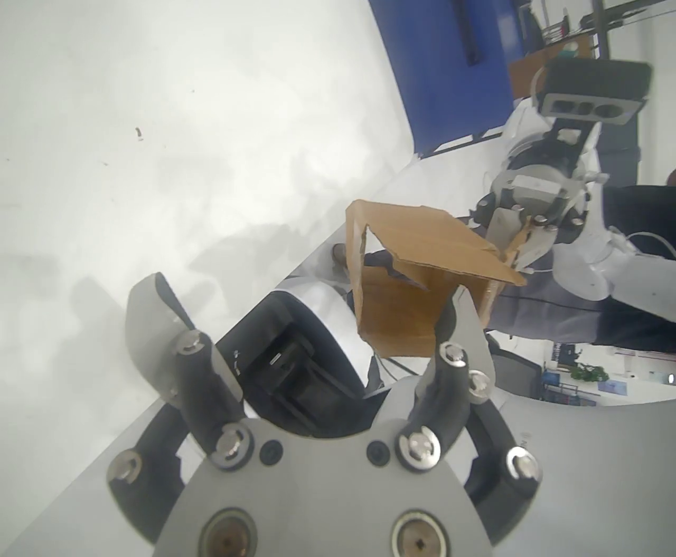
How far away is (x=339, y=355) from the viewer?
82.1 cm

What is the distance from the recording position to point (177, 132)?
0.25 m

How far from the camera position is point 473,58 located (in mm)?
460

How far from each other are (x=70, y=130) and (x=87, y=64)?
0.06 metres

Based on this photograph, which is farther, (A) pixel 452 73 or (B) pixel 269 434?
(A) pixel 452 73

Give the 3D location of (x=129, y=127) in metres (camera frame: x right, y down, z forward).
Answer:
(-0.183, -0.139, 0.220)

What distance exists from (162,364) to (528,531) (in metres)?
0.39

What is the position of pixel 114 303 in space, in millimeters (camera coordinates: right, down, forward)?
(-190, 23, 218)

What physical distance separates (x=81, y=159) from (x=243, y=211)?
0.15 metres

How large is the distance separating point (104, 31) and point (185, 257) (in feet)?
0.71

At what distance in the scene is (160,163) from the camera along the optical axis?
0.24 m

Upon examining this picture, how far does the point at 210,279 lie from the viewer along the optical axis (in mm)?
276

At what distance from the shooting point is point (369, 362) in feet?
3.11

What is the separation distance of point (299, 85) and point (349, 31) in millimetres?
187

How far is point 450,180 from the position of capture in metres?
2.30

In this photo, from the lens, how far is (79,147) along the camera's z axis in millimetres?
197

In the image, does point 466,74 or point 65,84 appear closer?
point 65,84

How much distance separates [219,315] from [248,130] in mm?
224

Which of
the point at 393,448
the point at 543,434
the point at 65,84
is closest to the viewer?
the point at 393,448

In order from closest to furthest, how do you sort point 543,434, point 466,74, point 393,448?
1. point 393,448
2. point 543,434
3. point 466,74

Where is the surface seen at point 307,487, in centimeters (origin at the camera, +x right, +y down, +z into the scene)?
(-0.5, 4.5, 5.3)

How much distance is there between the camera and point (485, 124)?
0.53 meters

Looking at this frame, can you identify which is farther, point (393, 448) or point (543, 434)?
point (543, 434)
